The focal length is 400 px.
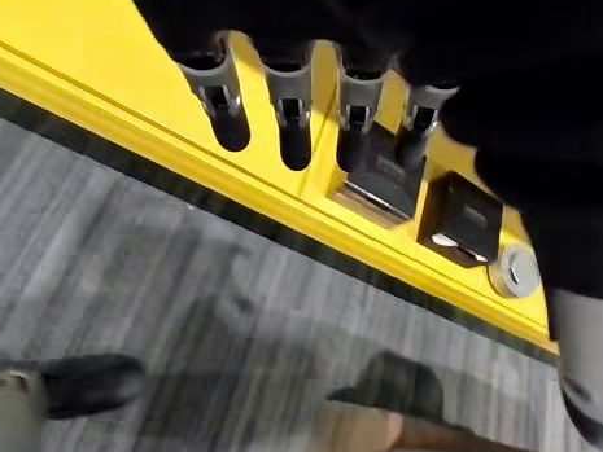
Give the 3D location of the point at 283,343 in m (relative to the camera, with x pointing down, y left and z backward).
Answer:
(0.203, 0.031, -0.688)

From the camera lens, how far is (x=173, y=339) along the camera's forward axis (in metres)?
0.624

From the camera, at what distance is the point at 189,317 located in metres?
0.641

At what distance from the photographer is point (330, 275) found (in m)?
0.748

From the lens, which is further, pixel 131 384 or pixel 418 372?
pixel 418 372

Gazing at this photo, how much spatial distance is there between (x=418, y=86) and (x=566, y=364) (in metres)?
0.085

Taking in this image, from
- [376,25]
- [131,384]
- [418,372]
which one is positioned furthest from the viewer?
[418,372]

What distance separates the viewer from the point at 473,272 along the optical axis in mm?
739

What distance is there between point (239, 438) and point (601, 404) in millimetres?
614

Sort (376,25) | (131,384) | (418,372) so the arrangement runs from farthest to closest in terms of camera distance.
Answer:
(418,372) > (131,384) > (376,25)

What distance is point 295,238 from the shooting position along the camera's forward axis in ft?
2.396

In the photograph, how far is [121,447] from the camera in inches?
22.09

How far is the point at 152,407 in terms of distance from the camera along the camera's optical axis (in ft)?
1.938

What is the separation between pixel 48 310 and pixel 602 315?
0.649m

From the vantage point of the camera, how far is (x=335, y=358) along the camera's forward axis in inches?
28.24

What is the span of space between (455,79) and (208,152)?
0.537 metres

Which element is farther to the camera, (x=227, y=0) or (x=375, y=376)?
(x=375, y=376)

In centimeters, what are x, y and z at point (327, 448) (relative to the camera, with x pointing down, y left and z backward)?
(37.8, -4.4, -66.1)

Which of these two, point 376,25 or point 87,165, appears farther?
point 87,165

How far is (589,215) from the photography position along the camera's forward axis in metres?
0.067

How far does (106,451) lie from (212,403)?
144 millimetres

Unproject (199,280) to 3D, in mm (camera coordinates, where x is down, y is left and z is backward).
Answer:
(88, 161, -660)

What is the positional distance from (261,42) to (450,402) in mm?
870
